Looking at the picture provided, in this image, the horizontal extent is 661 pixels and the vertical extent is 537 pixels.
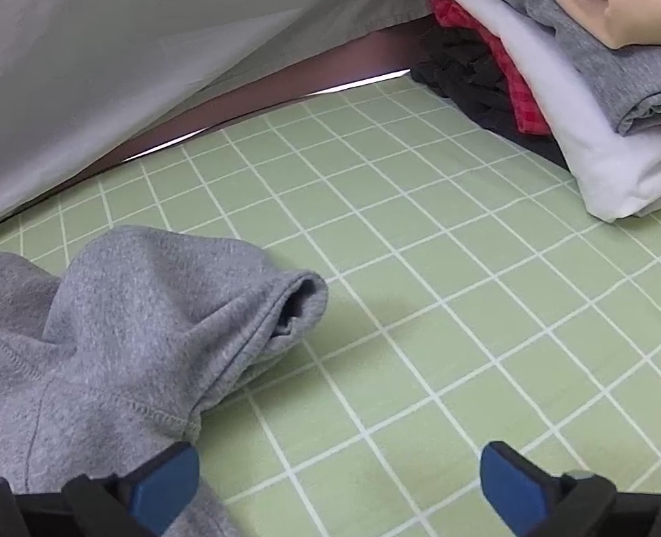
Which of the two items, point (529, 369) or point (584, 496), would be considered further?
point (529, 369)

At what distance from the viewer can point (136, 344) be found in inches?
8.04

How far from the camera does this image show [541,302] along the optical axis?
0.268m

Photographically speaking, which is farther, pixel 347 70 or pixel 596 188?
pixel 347 70

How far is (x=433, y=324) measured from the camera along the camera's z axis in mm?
263

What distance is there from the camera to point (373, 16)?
1.483 feet

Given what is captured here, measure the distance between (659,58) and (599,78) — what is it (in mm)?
45

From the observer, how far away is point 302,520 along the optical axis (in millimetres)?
193

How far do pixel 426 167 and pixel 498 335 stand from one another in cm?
15.9

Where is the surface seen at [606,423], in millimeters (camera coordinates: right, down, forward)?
(133, 72, 210)

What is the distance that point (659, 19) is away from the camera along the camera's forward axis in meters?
0.239

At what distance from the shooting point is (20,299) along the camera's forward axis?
249 millimetres

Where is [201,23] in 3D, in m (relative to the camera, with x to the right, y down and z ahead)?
(-0.103, -0.198, 0.365)

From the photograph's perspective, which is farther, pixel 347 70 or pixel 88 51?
pixel 347 70

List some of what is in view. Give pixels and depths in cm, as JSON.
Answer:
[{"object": "pale grey sheet", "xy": [60, 20], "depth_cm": 30.0}]

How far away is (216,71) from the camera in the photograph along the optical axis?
0.396 meters

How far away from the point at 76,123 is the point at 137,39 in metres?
0.083

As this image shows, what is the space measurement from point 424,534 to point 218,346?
11.7 centimetres
